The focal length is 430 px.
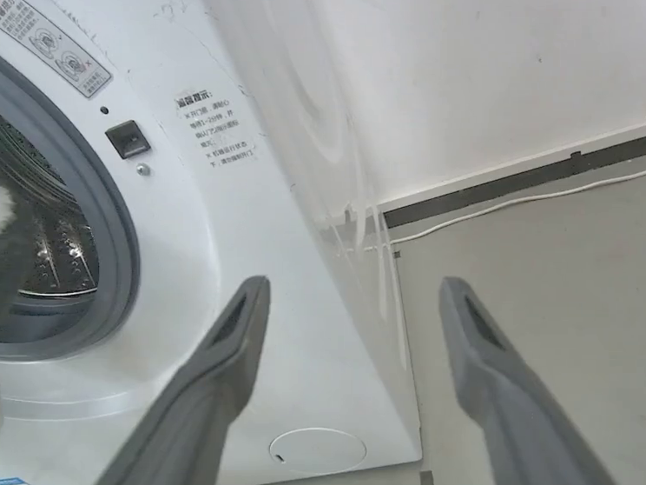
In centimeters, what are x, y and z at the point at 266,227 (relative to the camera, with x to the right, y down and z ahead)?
(-4.0, -1.1, 30.4)

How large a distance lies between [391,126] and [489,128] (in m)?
0.185

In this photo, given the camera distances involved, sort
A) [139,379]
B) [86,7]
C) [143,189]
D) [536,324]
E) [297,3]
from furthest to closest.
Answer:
1. [536,324]
2. [297,3]
3. [139,379]
4. [143,189]
5. [86,7]

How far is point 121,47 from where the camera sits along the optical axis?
0.795 feet

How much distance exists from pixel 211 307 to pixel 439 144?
0.610m

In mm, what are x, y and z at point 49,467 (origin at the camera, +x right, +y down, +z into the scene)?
(-355, 290, 539)

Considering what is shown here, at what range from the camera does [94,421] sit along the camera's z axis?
46.8 centimetres

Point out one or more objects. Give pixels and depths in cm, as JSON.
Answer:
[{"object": "washer", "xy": [240, 217], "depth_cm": 30.1}]

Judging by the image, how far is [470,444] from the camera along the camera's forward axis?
1.692 ft

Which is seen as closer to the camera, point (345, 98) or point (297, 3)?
point (297, 3)

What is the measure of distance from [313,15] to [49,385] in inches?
24.07

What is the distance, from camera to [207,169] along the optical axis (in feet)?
0.923

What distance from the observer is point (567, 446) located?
6.3cm

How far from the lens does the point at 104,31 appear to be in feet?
0.782

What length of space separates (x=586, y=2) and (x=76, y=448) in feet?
3.204

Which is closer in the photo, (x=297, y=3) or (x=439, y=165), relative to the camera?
(x=297, y=3)

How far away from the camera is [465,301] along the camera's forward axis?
9.7 centimetres

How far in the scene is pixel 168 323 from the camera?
15.67 inches
